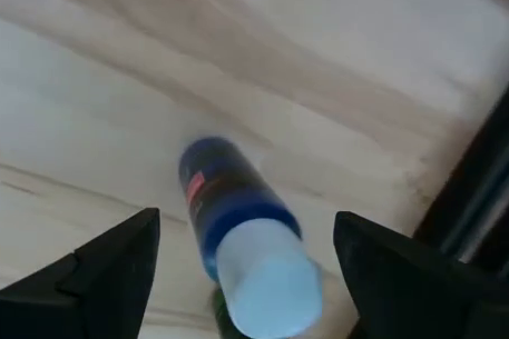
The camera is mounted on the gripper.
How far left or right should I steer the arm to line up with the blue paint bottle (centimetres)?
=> left by 0.3
